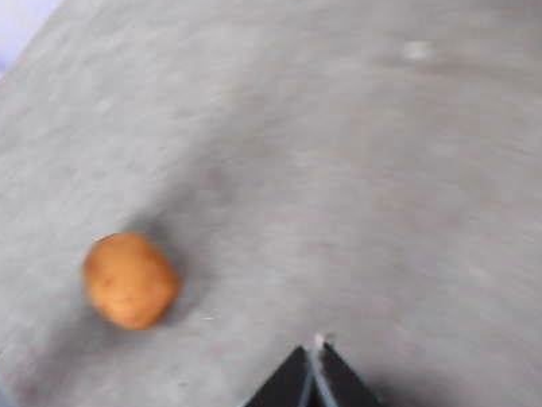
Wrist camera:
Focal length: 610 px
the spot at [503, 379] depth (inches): 12.8
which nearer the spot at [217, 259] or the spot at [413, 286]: spot at [413, 286]
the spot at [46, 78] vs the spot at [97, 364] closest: spot at [97, 364]
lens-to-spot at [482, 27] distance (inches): 17.6
